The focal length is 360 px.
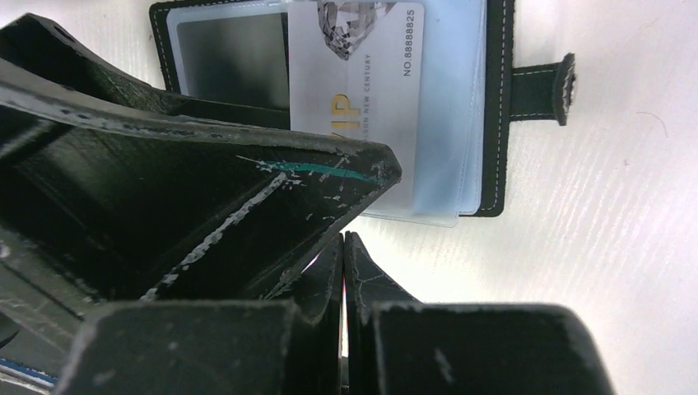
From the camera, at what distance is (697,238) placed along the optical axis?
14.8cm

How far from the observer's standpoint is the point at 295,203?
97mm

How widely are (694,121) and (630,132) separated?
2.1 cm

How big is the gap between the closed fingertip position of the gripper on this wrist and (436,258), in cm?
5.4

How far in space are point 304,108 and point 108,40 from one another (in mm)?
114

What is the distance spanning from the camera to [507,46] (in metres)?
0.14

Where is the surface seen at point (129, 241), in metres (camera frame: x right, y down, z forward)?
(-0.051, 0.010, 0.082)

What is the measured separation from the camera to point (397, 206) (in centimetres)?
16.1

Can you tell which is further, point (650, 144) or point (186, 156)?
point (650, 144)

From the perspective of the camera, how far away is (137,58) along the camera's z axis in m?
0.18

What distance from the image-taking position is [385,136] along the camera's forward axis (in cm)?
15.6

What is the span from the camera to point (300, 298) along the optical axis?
81mm

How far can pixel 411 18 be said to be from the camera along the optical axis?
5.73 inches

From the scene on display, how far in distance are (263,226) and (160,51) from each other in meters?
0.12

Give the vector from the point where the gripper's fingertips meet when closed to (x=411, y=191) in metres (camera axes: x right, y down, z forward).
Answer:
(0.030, -0.020, 0.009)

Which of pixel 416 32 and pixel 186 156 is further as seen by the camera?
pixel 416 32

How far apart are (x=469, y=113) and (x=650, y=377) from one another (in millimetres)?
154

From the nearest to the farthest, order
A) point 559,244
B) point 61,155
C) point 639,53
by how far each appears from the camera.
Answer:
point 61,155, point 639,53, point 559,244

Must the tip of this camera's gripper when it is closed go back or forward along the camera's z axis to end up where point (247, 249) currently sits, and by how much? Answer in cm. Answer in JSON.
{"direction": "back", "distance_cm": 5.5}

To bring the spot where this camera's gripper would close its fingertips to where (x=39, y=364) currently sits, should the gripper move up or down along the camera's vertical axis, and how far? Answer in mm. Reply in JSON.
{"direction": "down", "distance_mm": 106}

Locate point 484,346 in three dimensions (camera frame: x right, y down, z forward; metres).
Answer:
(0.012, 0.013, 0.032)

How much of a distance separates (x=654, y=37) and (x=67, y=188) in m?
0.19

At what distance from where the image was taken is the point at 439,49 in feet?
0.48

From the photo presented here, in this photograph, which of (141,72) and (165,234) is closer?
(165,234)

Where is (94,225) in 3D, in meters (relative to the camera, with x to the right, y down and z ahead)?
(-0.056, 0.006, 0.078)

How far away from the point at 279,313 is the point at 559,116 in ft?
0.48

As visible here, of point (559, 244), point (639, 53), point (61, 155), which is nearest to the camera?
point (61, 155)
